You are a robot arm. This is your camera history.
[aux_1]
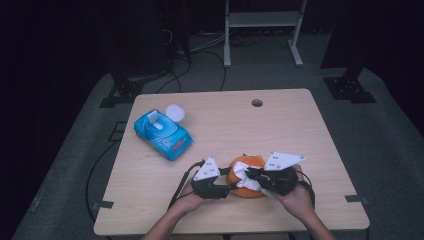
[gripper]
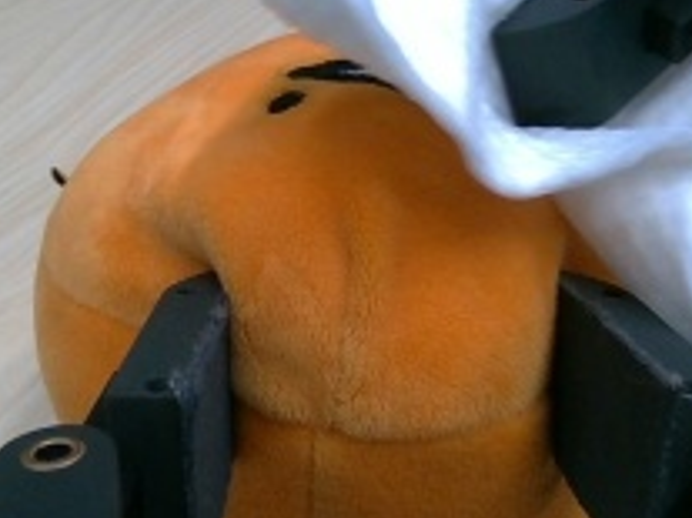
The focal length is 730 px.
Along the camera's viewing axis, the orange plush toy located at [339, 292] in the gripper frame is 85 millimetres out.
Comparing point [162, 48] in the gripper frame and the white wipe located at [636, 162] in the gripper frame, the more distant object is point [162, 48] in the gripper frame.
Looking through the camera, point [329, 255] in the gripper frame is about 87 millimetres away.
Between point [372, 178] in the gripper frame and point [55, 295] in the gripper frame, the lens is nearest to point [372, 178] in the gripper frame.
